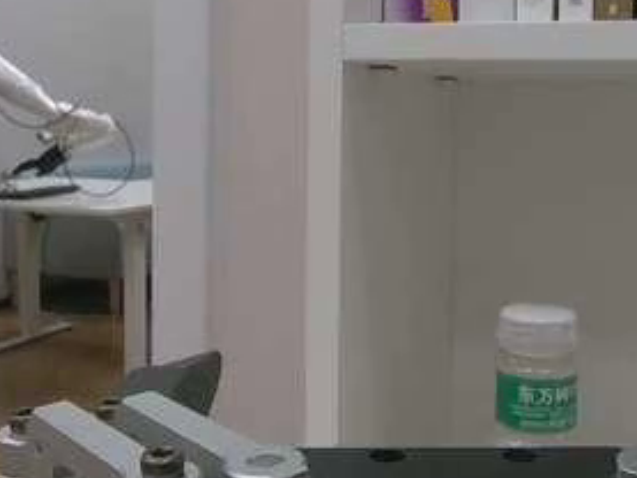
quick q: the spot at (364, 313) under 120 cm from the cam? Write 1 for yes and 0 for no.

1

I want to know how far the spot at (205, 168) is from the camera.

73.4 cm

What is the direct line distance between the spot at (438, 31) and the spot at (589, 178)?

25.7 cm

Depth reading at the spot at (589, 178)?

62.1 cm

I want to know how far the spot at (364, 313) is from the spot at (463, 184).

20.5 cm

